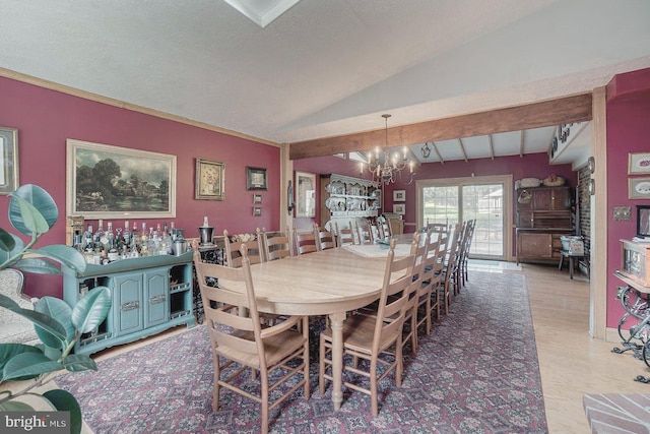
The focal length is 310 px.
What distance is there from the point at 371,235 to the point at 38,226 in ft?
15.1

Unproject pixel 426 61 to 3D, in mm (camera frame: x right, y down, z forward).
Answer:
(1118, -1720, 3402)

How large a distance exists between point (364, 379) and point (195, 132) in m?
3.53

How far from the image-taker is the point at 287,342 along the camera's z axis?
1979 mm

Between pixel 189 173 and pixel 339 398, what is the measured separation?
3.25 m

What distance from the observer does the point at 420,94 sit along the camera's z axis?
11.3ft

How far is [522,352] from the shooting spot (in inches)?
106

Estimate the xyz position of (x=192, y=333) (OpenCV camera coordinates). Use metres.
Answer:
(-1.35, 1.19, 3.14)

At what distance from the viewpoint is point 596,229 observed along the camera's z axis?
3043 millimetres

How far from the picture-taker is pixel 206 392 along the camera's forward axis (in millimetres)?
2115

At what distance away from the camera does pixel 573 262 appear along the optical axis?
577 cm

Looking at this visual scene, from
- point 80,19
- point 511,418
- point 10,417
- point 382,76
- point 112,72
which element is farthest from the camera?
point 382,76

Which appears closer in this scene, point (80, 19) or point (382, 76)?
point (80, 19)

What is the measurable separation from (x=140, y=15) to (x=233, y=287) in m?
2.12

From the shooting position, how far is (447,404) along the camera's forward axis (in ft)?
6.53

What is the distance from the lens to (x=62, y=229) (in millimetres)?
2906

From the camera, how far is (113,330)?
2.72m

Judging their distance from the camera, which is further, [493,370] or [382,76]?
[382,76]

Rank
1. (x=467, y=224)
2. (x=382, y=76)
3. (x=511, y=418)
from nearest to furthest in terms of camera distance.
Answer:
(x=511, y=418) → (x=382, y=76) → (x=467, y=224)

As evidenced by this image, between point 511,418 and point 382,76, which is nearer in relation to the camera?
point 511,418

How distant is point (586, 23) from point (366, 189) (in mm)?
5565

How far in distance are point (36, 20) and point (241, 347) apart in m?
2.67

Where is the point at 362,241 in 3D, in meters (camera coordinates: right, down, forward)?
(0.57, 0.38, 4.75)
